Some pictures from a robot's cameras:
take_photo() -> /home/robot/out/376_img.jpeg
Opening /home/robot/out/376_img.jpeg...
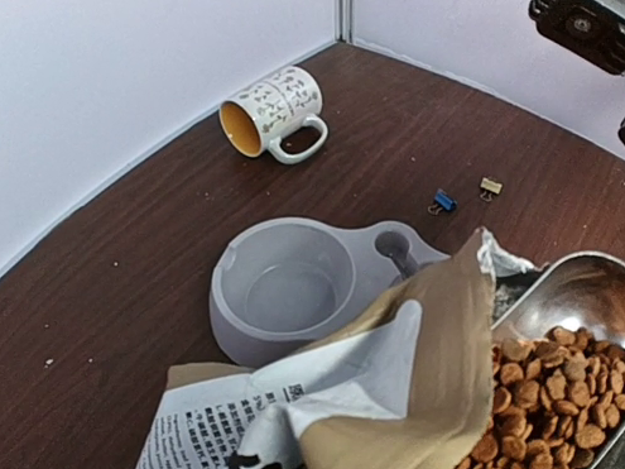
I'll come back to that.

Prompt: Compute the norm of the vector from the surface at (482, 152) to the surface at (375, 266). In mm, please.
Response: 297 mm.

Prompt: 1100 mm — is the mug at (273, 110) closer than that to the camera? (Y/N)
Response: Y.

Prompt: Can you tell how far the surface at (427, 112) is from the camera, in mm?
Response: 628 mm.

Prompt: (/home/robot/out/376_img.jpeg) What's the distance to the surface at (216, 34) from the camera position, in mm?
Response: 623 mm.

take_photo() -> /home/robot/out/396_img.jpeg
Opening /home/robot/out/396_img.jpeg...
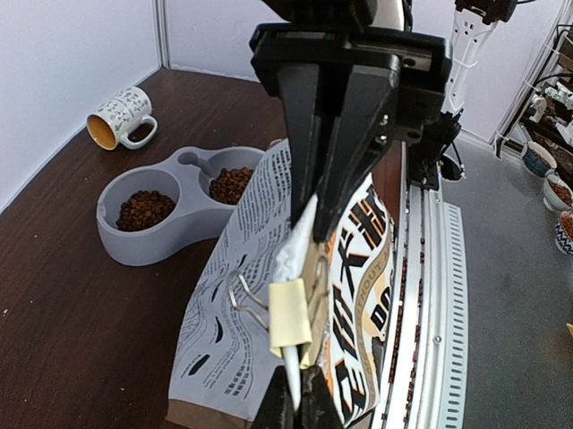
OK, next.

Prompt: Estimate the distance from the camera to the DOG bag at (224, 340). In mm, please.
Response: 155 mm.

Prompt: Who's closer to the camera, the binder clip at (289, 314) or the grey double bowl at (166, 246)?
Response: The binder clip.

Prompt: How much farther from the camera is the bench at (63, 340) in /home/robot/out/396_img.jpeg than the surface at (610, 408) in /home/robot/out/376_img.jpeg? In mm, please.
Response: 190 mm.

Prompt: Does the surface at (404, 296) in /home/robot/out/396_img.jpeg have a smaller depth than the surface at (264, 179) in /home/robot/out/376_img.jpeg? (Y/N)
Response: Y.

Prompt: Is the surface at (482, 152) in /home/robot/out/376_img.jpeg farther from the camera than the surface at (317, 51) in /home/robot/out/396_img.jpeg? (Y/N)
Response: Y.

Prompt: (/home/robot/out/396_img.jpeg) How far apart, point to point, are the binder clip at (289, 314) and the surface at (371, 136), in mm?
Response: 81 mm.

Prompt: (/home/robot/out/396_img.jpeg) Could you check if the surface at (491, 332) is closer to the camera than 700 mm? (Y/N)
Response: Y.

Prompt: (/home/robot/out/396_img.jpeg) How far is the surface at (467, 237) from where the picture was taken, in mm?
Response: 485 mm.

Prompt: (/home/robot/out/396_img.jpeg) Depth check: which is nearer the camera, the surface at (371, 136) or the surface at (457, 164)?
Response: The surface at (371, 136).

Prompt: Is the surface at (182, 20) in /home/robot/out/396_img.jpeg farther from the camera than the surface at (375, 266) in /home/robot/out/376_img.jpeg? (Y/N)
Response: Y.

